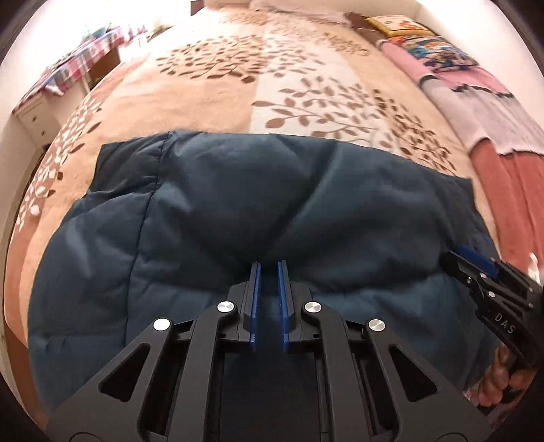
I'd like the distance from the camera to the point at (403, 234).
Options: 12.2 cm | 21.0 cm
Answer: 12.2 cm
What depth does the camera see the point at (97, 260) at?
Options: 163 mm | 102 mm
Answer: 102 mm
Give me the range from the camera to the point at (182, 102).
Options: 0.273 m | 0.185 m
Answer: 0.273 m
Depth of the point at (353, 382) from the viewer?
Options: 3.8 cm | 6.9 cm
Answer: 3.8 cm
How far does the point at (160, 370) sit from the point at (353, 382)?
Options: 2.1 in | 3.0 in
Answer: 2.1 in
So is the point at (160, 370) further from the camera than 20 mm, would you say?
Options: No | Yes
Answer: Yes
